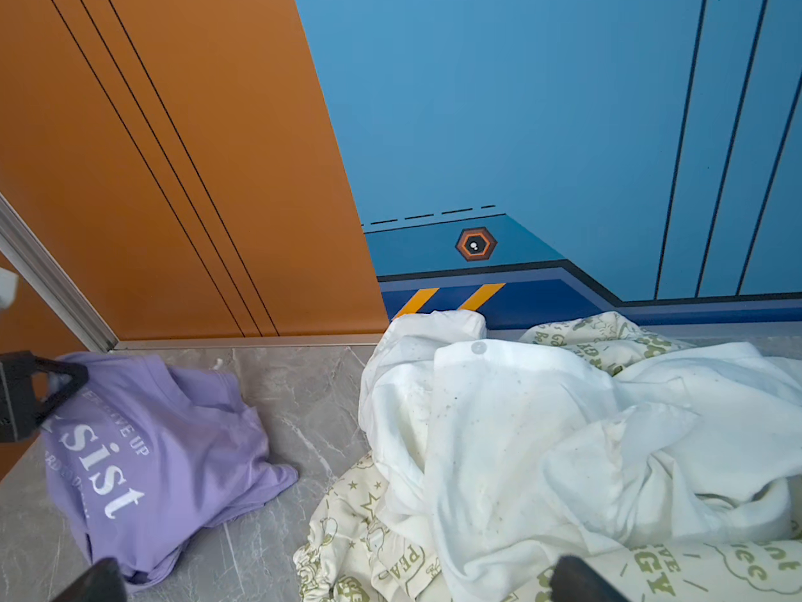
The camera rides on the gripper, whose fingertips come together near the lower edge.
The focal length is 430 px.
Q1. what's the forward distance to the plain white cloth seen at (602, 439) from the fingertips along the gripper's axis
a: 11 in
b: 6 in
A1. b

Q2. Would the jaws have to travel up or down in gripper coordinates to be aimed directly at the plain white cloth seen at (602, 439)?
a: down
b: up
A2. a

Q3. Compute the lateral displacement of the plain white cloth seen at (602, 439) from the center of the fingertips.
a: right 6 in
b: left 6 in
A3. a

